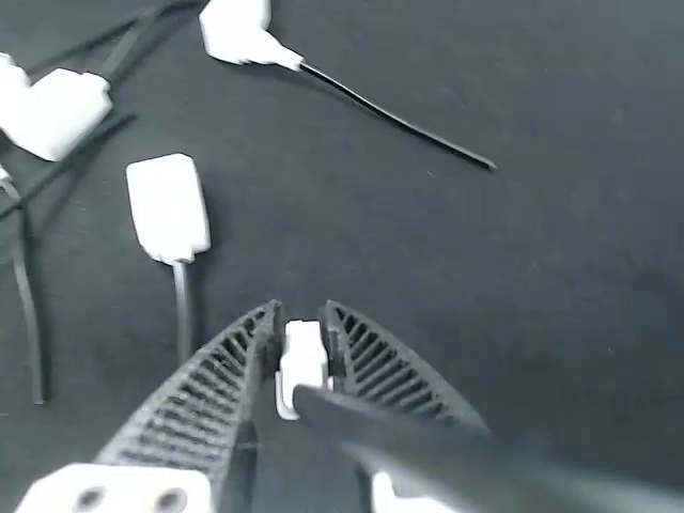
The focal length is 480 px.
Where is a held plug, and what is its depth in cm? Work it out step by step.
Location: (301, 362)
Endpoints: (278, 371), (327, 368)
Apparent span = √((327 − 278)² + (371 − 368)²) = 49 px
Physical span ≈ 1.2 cm
Depth = focal length × physical span / apparent span = 480 × 1.2 / 49 = 11.8 cm
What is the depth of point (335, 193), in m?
0.256
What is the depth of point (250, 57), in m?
0.294
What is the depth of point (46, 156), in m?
0.265
